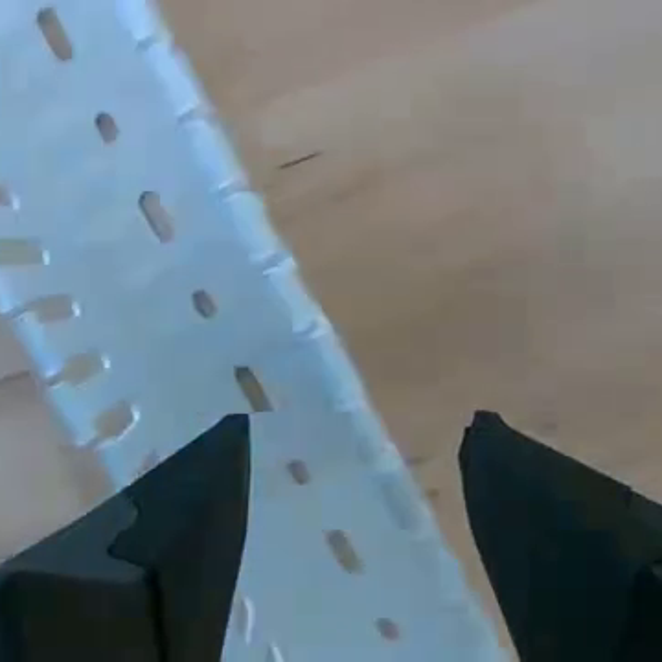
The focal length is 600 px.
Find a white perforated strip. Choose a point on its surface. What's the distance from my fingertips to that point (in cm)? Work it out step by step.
Where the fingertips would meet: at (351, 440), depth ≈ 11.0 cm
White perforated strip: at (41, 94), depth ≈ 15.1 cm
Ahead = object depth - fingertip depth = 15.1 - 11.0 = 4.1 cm
Right of the fingertips ≈ -7.5 cm
Down from the fingertips ≈ -8.1 cm
Distance = sqrt(ahead^2 + right^2 + down^2) = sqrt(4.1^2 + (-7.5)^2 + (-8.1)^2) = 11.8 cm
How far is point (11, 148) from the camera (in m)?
0.154
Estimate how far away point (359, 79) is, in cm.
14.7
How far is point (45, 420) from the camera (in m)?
0.164
